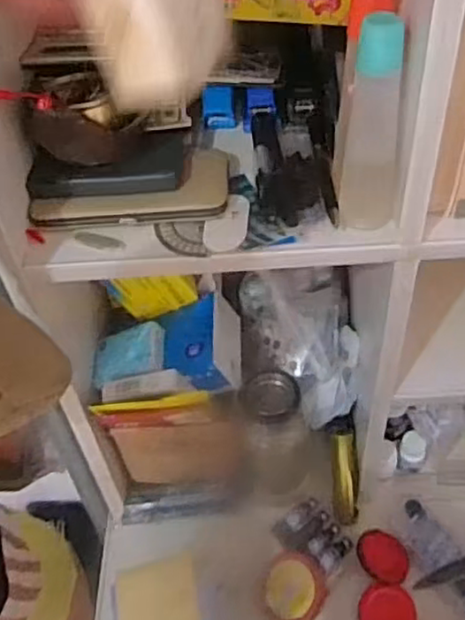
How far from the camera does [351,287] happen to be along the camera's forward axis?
2.585 feet

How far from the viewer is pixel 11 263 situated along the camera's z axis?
499 mm

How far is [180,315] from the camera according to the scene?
2.387ft

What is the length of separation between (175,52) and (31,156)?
1.103ft

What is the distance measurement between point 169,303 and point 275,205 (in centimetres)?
24.0

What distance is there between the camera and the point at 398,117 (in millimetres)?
440

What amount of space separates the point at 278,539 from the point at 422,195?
1.629 ft

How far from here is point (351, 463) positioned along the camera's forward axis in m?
0.808

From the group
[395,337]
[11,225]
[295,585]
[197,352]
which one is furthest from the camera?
[295,585]

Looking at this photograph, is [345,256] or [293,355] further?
[293,355]

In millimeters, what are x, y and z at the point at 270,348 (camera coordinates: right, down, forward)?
(45, 40, 751)

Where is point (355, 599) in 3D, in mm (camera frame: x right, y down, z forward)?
(140, 316, 777)

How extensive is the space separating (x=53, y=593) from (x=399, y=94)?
0.709m

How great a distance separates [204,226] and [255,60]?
0.165 meters

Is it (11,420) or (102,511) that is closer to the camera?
(11,420)

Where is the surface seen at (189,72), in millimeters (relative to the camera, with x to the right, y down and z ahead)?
(-15, -82, 220)

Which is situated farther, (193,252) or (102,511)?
(102,511)

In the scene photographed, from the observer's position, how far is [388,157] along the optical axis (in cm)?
46.4

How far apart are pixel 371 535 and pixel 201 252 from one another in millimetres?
462

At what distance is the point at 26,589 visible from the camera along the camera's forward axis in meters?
0.746

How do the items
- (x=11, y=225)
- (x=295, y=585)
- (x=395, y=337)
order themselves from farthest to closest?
(x=295, y=585) → (x=395, y=337) → (x=11, y=225)

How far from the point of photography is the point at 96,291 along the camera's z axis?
716 mm

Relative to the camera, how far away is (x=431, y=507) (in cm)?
81.9
